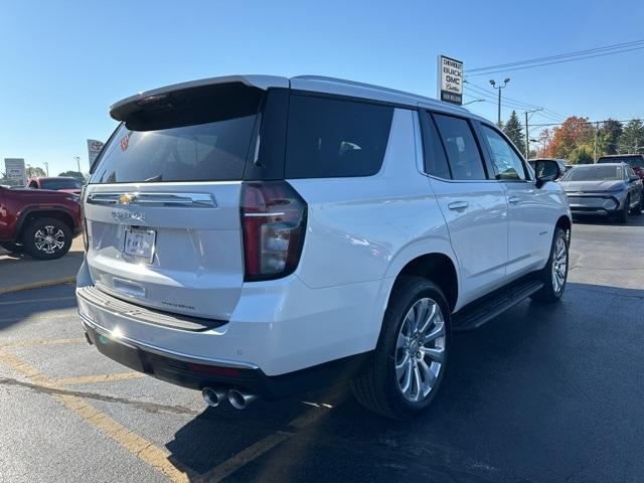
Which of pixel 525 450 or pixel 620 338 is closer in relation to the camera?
pixel 525 450

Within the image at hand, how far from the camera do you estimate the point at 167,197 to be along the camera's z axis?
2445 mm

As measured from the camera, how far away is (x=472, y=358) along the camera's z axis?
13.4ft

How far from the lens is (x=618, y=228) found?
12398mm

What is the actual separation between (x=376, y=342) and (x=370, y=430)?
25.7 inches

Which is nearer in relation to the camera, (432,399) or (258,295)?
(258,295)

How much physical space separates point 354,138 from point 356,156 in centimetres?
11

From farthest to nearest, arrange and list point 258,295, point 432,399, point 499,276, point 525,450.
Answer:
point 499,276
point 432,399
point 525,450
point 258,295

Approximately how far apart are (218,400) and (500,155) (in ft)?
10.9

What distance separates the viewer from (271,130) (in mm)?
2348

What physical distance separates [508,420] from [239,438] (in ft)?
5.41

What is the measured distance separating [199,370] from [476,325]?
6.95ft

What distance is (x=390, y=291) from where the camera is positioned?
2.79 m

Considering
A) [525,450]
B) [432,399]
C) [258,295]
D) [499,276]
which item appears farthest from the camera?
[499,276]

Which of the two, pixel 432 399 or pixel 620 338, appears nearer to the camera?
pixel 432 399

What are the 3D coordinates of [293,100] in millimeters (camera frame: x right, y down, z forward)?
(-144, -711, 2486)

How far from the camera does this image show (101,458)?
2.76 metres

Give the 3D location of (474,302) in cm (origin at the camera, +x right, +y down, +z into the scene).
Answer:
(124, 49, 401)

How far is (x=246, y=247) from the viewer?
7.36 feet

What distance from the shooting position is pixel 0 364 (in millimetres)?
4145

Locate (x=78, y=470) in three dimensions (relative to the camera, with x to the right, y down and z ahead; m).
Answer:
(-1.30, 1.23, 2.65)

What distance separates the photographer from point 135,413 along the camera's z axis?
3.27 metres

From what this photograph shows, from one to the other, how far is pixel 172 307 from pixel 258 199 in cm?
74
